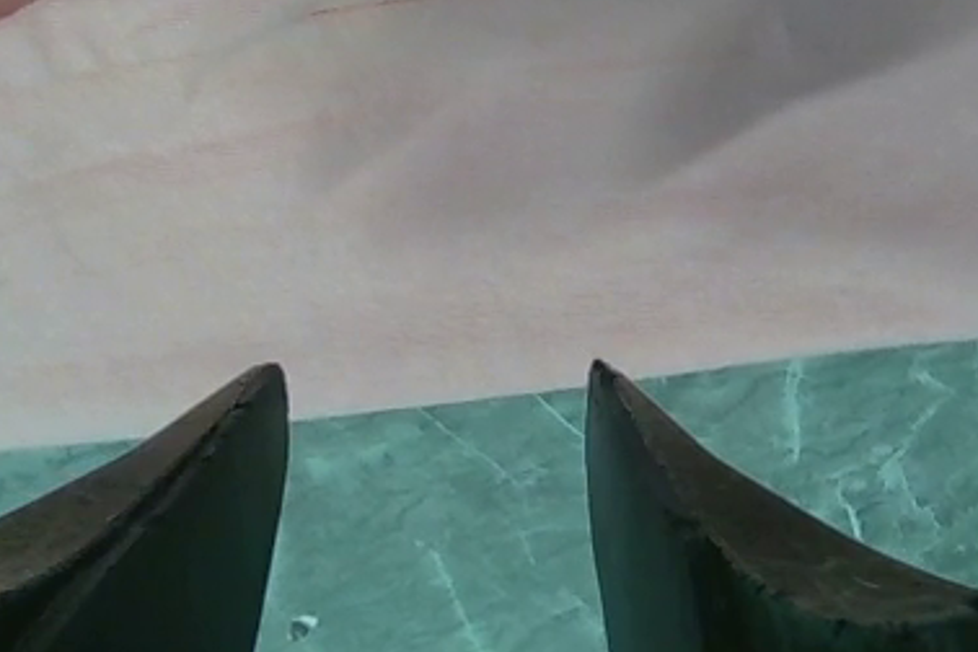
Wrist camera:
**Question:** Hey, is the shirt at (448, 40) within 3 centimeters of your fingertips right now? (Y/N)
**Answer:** N

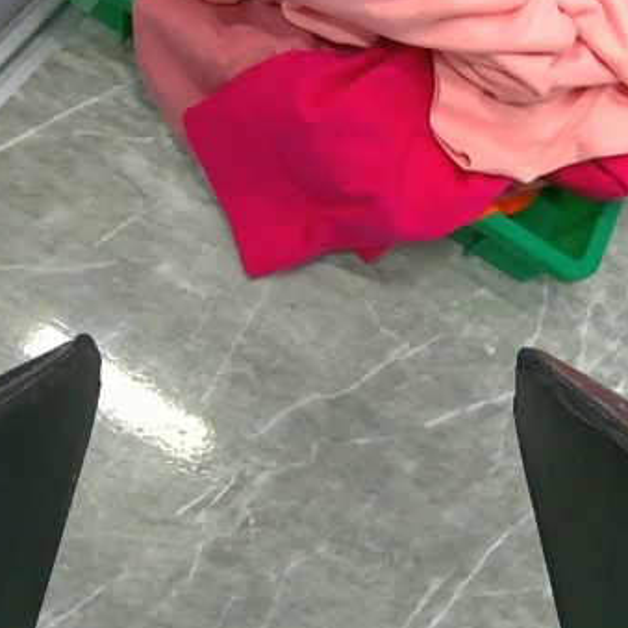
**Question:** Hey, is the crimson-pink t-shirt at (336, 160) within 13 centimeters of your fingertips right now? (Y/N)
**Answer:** N

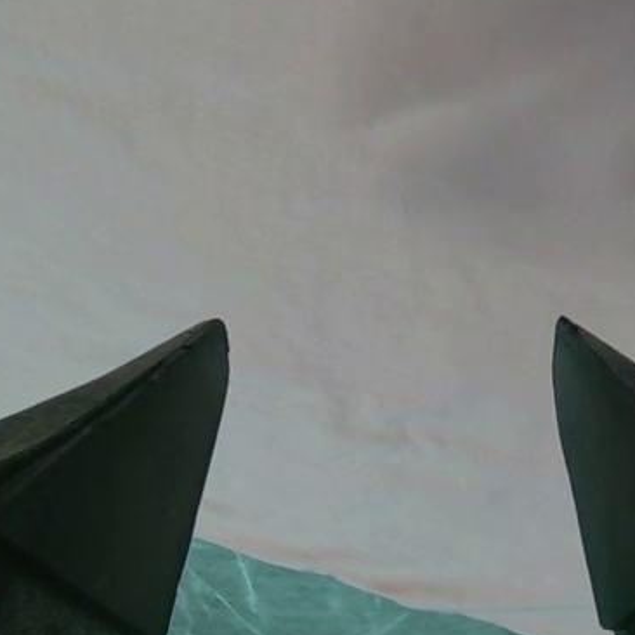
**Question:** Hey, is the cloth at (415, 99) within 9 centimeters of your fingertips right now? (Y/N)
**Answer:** Y

